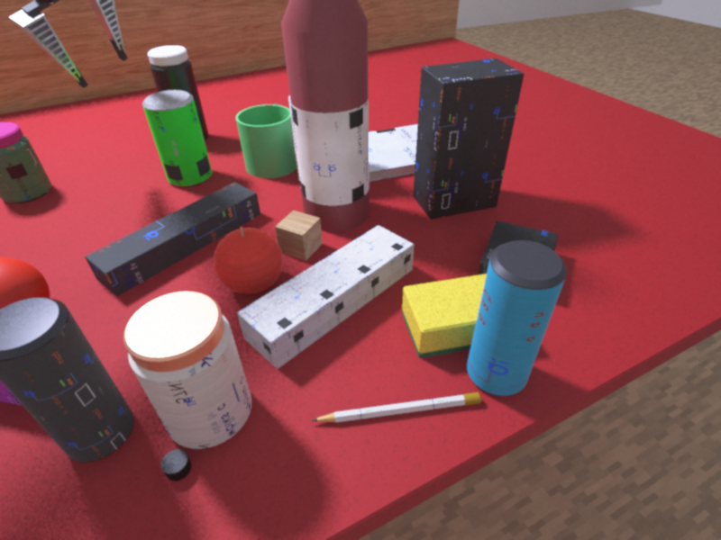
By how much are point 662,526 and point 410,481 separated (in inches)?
34.46

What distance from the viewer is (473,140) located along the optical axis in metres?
0.541

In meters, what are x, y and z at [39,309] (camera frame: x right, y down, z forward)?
(-0.209, 0.025, 0.296)

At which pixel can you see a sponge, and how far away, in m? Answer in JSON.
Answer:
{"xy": [442, 314], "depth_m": 0.416}

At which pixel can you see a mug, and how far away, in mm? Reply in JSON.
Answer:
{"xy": [267, 140], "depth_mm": 652}

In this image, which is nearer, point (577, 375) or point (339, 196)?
point (577, 375)

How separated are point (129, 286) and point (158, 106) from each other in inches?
9.84

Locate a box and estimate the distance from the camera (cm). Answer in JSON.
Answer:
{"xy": [324, 295], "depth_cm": 43.8}

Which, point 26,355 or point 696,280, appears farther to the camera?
point 696,280

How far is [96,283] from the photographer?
0.516m

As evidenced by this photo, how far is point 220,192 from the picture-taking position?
23.47 inches

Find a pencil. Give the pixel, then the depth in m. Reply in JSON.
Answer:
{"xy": [401, 408], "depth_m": 0.378}

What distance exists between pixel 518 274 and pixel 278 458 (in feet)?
0.752

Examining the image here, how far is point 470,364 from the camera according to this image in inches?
15.65

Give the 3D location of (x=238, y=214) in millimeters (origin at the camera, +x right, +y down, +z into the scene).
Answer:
(-157, -71, 584)

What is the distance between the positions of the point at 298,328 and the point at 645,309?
0.355 meters

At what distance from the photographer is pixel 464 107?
50.9cm

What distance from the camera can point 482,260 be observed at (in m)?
0.489

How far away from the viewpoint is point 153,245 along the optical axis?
0.511 m

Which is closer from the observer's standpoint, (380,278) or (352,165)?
(380,278)

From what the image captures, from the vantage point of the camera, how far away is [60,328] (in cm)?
28.7
